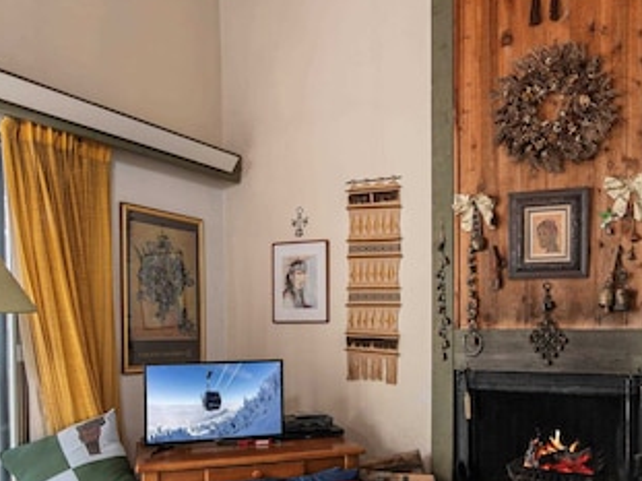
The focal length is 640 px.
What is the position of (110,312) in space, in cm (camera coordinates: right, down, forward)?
(-125, 44, 392)

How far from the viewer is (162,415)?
370 centimetres

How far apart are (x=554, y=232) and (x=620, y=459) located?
1.39m

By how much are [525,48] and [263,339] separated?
2.66 m

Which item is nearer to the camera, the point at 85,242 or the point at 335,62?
the point at 85,242

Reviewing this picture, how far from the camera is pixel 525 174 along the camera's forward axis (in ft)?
12.9

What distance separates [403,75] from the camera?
14.4 feet

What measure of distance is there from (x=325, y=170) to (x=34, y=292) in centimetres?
207

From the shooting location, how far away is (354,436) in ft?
14.2

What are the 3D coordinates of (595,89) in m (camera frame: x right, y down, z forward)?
(1.58, -0.86, 3.71)

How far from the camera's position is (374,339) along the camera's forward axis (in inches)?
170

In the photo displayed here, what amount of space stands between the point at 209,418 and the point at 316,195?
1745 mm

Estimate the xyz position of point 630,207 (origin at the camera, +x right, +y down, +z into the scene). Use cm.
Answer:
(175, -18, 357)

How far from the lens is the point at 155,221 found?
4.42 m

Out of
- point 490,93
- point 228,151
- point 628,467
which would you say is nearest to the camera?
point 628,467

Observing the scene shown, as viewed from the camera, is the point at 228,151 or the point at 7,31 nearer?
the point at 7,31

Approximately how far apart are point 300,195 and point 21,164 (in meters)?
1.86

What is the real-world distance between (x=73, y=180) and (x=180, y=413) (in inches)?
57.1

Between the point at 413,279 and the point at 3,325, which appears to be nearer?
the point at 3,325

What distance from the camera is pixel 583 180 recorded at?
374 centimetres

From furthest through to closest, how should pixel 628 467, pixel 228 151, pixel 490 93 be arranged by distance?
pixel 228 151, pixel 490 93, pixel 628 467

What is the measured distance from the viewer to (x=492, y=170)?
159 inches

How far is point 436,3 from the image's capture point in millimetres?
4287
